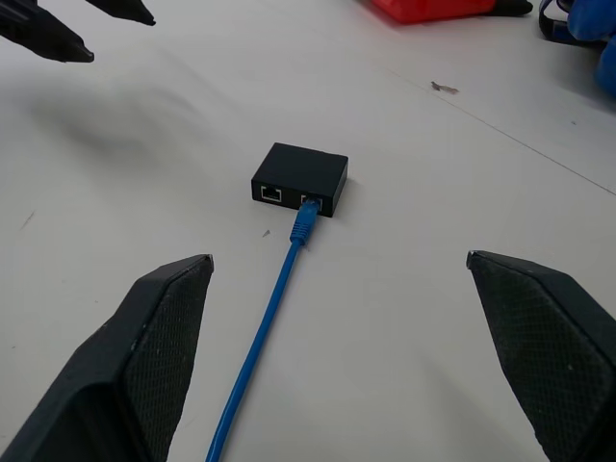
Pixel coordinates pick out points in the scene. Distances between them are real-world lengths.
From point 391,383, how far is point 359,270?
6.6 centimetres

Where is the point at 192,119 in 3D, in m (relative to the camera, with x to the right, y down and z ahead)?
(-0.090, -0.090, 0.308)

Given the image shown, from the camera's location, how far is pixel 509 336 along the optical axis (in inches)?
3.28

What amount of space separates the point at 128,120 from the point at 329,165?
173 millimetres

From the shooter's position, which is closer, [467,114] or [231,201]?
[231,201]

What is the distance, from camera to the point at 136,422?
0.060m

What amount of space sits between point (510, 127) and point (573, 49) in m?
0.214

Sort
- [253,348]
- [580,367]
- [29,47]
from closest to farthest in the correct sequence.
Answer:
[580,367] < [253,348] < [29,47]

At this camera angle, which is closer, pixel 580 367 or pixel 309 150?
pixel 580 367

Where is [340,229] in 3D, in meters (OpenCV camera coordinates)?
(0.023, -0.001, 0.230)

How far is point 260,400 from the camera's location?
6.17 inches

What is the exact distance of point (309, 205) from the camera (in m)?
0.229

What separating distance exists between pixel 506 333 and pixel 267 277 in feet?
0.447

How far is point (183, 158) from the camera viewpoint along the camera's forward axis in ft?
0.900

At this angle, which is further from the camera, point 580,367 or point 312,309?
point 312,309

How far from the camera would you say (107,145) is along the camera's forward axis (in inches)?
10.98

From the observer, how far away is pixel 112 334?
64 mm

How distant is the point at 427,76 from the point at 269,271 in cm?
28.4

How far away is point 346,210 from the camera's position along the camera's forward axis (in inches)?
9.52

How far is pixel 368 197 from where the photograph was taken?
0.250 metres

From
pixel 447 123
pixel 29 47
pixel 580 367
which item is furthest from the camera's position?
pixel 447 123

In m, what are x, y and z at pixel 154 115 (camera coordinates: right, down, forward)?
(-0.122, -0.095, 0.311)

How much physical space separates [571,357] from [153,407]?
7.2 cm
